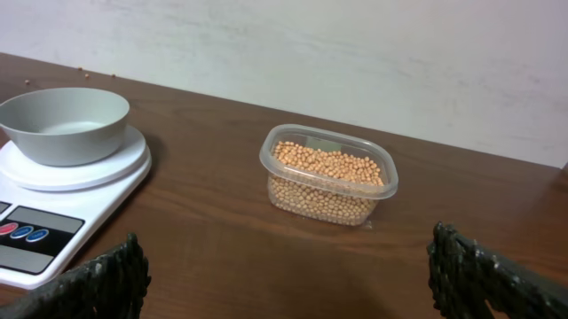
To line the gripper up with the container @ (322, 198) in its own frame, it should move 4.4 centimeters right and 10.0 centimeters down.
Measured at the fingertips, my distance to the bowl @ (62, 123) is 37.7 centimeters.
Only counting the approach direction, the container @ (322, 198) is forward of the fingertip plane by 19.8 centimeters.
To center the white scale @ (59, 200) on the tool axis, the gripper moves 21.7 centimeters left and 8.2 centimeters down.
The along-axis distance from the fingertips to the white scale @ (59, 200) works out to 16.2 centimeters.
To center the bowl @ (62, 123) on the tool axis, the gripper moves 26.9 centimeters left and 3.6 centimeters down.
